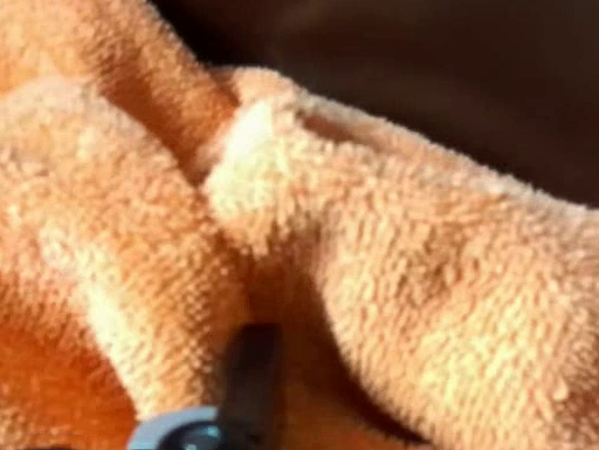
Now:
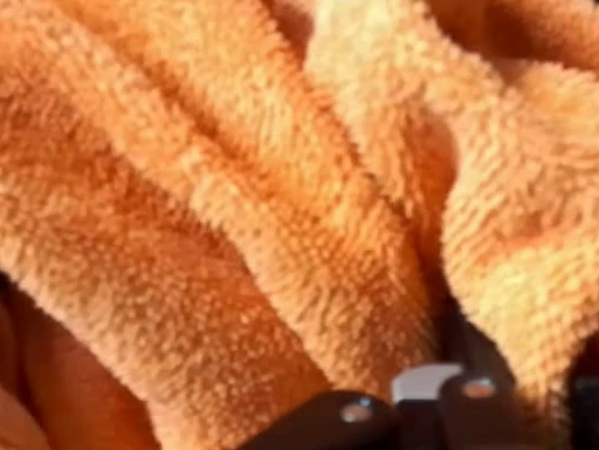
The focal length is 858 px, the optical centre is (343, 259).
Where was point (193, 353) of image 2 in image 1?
out of view
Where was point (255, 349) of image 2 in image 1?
out of view
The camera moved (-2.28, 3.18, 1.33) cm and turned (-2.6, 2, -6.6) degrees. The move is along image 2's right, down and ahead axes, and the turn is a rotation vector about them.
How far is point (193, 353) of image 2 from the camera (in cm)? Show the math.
Match in image 1: out of view, so can't triangulate
Depth: about 14.3 cm
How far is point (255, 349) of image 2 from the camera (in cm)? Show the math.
Match in image 1: out of view, so can't triangulate
Depth: about 14.6 cm
